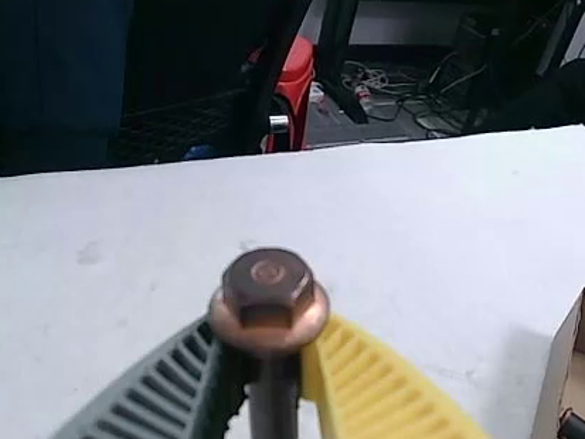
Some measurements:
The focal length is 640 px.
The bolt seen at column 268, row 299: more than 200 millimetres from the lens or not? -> Nope
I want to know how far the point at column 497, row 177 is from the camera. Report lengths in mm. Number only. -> 691
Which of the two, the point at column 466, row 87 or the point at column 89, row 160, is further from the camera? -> point at column 466, row 87
